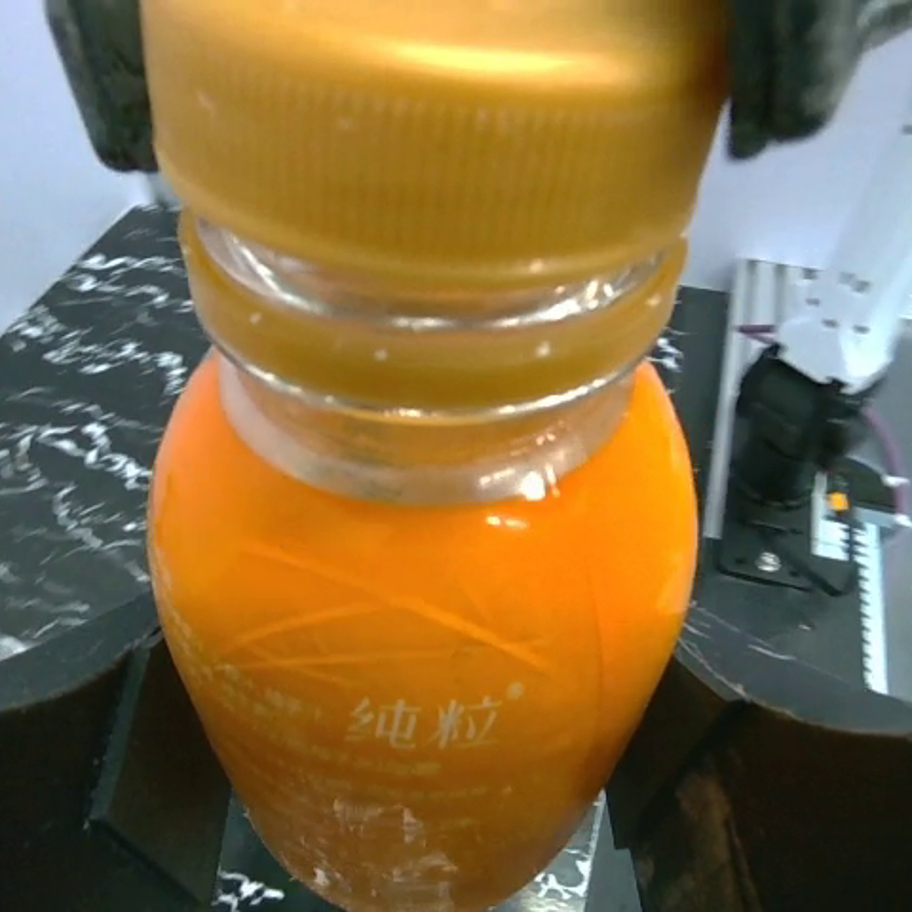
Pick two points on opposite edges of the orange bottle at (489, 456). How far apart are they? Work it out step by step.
Physical size ≈ 5.8 cm
Opposite edges: (158, 456), (686, 456)
Size in pixels = 686 - 158 = 528 px
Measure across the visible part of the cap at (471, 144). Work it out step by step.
Physical size ≈ 3.8 cm
Opposite edges: (156, 144), (709, 144)
Size in pixels = 709 - 156 = 553 px
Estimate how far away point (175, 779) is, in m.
0.092
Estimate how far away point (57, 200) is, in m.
0.839
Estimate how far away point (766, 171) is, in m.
0.739
